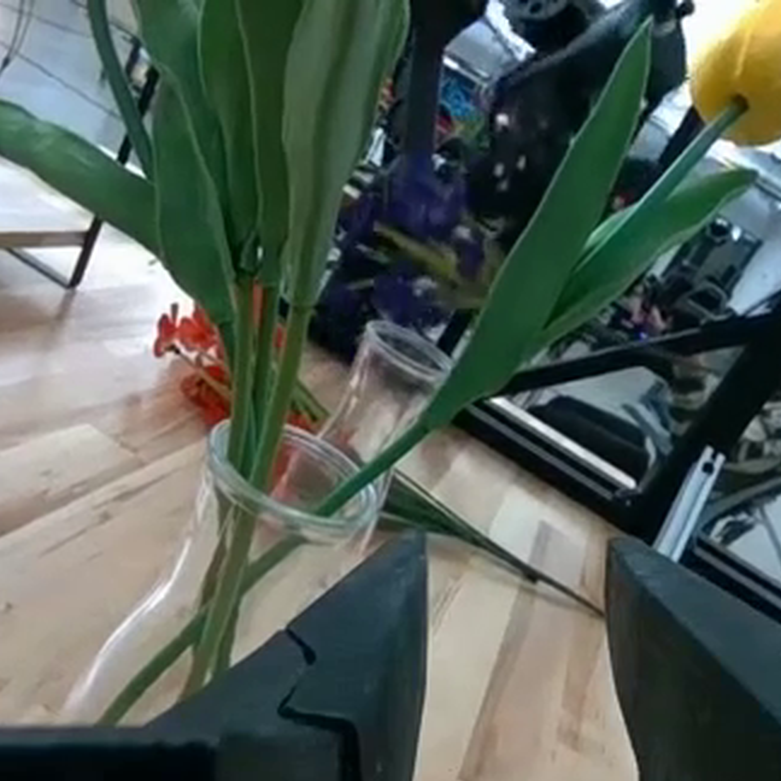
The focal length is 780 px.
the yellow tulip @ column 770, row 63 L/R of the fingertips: Right.
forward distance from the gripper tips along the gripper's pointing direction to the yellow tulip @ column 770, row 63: 11.1 centimetres.
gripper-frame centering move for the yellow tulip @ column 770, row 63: Right: 6.5 centimetres, up: 7.7 centimetres.
